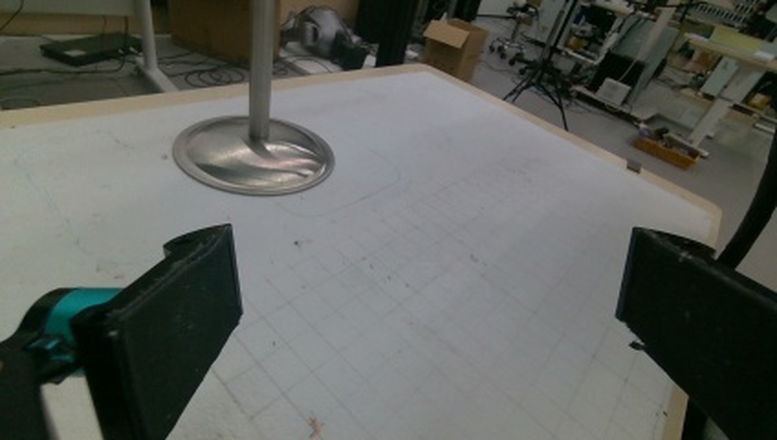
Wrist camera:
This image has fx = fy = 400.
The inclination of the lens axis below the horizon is 35°.
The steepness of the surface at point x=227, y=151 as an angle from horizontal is 5°.
